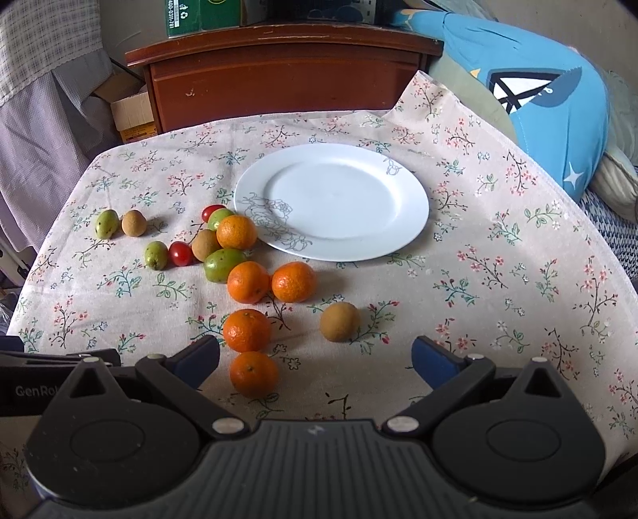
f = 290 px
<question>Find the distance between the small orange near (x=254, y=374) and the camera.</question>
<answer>0.168 m</answer>
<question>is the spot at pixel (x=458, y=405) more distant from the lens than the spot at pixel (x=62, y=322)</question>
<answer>no</answer>
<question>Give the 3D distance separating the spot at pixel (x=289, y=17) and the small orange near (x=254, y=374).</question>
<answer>0.704 m</answer>
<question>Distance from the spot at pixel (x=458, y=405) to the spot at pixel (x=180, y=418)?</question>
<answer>0.067 m</answer>
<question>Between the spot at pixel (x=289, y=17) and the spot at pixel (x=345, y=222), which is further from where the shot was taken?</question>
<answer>the spot at pixel (x=289, y=17)</answer>
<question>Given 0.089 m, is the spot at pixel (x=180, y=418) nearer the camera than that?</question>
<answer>yes</answer>
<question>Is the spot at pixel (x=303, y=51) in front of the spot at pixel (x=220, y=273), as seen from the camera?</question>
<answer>no</answer>
